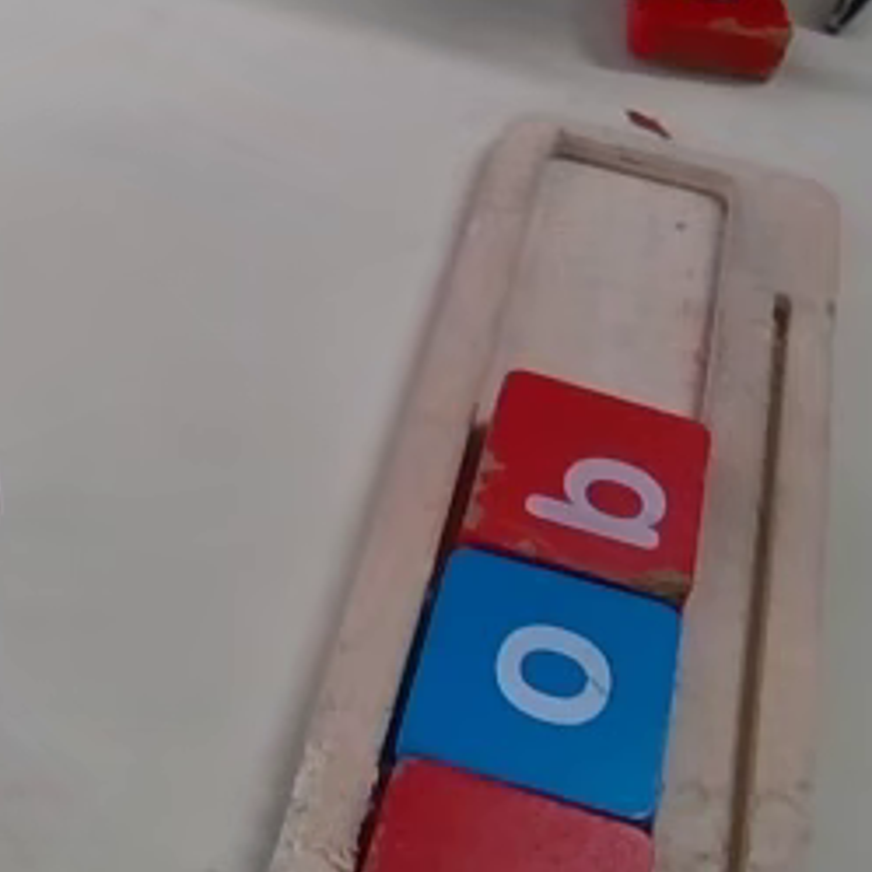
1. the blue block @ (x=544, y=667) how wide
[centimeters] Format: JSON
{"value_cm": 2.9}
